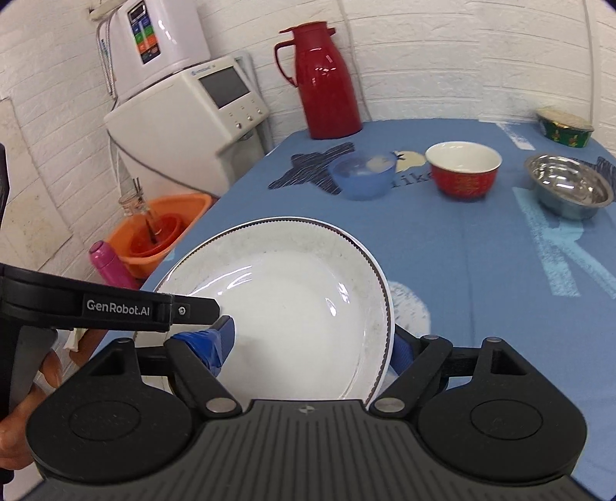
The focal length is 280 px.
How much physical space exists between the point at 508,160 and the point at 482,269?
0.30 metres

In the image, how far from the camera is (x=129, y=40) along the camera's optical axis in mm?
498

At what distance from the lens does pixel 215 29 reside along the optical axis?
635mm

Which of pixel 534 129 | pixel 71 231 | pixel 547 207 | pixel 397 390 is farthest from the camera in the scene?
pixel 71 231

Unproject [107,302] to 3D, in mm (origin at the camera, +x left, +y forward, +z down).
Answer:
(79, 92, 20)

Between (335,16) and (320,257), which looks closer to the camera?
(320,257)

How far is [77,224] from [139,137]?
0.36 m

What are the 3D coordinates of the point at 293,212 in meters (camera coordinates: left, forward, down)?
(0.021, 0.426, -0.059)

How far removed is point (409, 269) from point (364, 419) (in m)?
0.25

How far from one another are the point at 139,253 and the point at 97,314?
755 millimetres

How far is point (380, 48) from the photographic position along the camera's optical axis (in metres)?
0.57

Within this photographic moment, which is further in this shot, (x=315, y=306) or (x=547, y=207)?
(x=547, y=207)

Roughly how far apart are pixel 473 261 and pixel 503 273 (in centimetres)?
3.6

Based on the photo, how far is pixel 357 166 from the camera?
44.0 cm

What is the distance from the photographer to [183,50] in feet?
1.75

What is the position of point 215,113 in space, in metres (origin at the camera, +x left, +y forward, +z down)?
(0.217, 0.592, -0.323)

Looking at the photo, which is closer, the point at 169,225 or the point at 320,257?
the point at 320,257

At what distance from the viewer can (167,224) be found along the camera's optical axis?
80.6 cm

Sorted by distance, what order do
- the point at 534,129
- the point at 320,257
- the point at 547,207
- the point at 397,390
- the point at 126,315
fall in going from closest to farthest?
the point at 397,390 < the point at 126,315 < the point at 320,257 < the point at 547,207 < the point at 534,129

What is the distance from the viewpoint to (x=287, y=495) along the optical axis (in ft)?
0.10

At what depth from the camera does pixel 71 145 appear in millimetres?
648

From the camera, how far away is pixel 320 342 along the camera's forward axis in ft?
0.47

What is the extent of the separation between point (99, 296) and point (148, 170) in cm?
83.9
